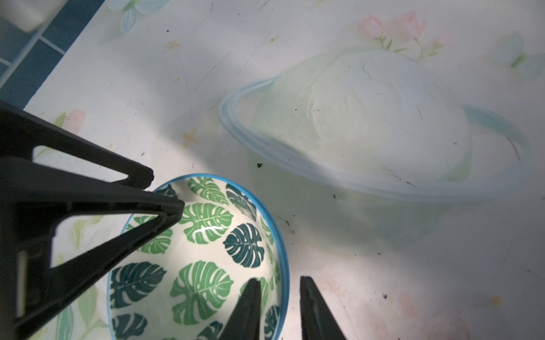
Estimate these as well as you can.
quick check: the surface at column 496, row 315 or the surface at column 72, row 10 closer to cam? The surface at column 496, row 315
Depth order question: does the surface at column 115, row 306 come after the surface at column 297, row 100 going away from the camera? No
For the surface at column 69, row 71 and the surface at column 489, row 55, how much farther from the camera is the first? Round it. ~12 cm
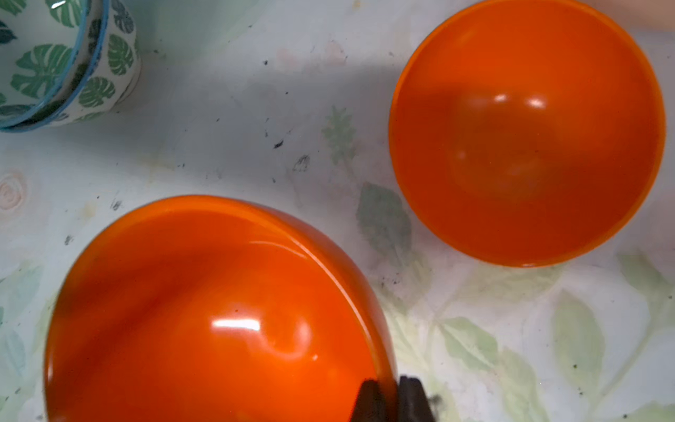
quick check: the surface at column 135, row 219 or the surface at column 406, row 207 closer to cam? The surface at column 135, row 219
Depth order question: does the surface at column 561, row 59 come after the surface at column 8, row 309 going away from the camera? No
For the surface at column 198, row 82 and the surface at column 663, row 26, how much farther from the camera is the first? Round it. ~10 cm
